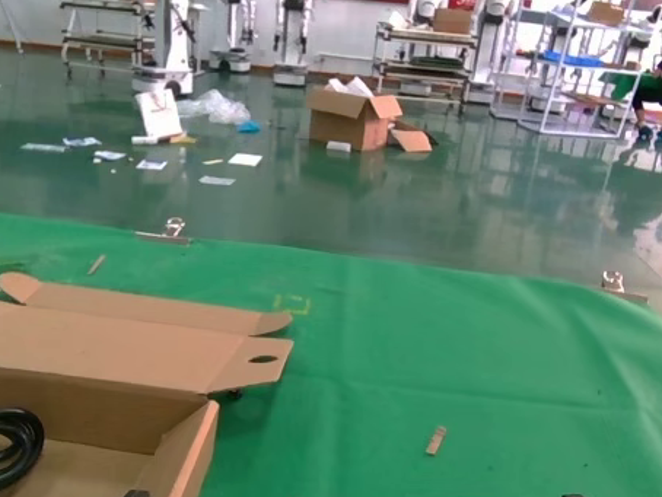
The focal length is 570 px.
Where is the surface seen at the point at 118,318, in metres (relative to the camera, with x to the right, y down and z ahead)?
(-0.205, 0.068, 0.546)

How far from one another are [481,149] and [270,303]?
401.0 cm

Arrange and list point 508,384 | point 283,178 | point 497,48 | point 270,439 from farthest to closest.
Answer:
1. point 497,48
2. point 283,178
3. point 508,384
4. point 270,439

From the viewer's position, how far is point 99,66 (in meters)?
5.607

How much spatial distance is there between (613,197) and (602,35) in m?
1.950

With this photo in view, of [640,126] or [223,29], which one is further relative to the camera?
[223,29]

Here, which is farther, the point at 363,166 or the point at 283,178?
the point at 363,166

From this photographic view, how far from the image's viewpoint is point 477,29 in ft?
16.993

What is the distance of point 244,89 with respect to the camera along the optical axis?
5474mm

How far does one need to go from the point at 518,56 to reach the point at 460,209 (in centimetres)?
259.9

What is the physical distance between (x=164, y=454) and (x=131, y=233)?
43.8cm

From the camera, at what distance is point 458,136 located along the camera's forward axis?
4612mm

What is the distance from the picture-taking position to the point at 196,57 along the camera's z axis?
18.778ft

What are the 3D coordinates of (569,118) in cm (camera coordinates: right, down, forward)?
(211.5, -115.1, 511.8)

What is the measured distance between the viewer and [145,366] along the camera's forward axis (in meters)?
0.421

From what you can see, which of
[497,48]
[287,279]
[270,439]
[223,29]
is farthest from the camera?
[223,29]

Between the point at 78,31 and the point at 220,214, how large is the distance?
12.651 ft

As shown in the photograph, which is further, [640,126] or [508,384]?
[640,126]

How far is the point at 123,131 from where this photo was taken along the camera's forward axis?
12.748 ft

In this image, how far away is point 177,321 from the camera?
1.809ft

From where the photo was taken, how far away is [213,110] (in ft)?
14.840

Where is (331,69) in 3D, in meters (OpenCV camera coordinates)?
(0.005, -1.768, 5.685)

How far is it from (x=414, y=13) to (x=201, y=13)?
206.6 centimetres
